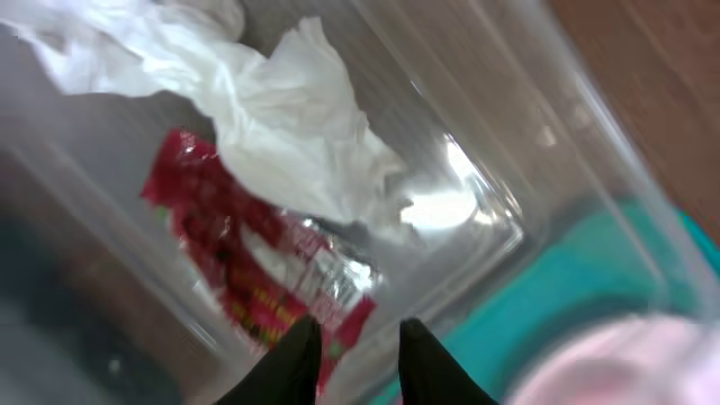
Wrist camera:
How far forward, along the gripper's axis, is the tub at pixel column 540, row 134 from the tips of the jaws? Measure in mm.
127 mm

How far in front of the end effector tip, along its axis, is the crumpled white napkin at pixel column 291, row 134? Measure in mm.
90 mm

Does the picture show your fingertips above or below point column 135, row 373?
above

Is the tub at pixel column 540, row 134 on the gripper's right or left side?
right

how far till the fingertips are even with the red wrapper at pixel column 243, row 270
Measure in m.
0.078 m

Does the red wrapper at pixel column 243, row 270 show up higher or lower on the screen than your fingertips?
higher

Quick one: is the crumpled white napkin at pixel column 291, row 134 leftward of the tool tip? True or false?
true

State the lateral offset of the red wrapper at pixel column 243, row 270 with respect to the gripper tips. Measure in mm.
left by 58 mm

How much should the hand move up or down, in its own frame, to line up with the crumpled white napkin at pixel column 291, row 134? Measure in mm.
up by 28 mm

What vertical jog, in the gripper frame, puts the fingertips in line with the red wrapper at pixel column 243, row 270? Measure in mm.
down by 38 mm

